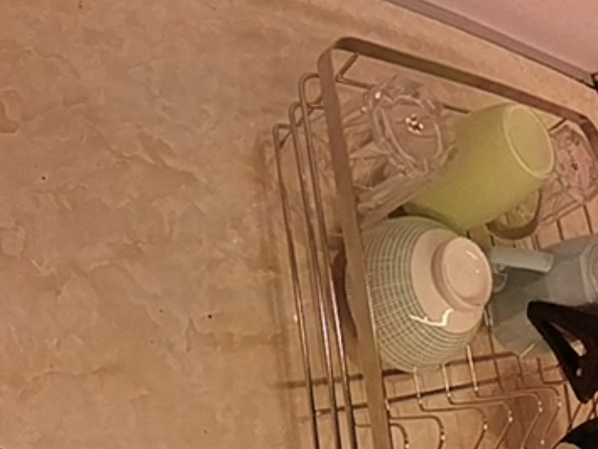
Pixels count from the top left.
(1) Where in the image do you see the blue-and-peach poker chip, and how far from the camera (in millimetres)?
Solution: This image doesn't seem to have a blue-and-peach poker chip in it.
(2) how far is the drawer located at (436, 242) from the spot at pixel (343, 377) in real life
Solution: I can't spot any drawer.
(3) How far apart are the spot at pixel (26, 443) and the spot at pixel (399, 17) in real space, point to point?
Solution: Just about 498 mm.
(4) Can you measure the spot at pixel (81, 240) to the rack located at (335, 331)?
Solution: approx 181 mm
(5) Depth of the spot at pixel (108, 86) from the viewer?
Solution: Somewhere near 373 mm.
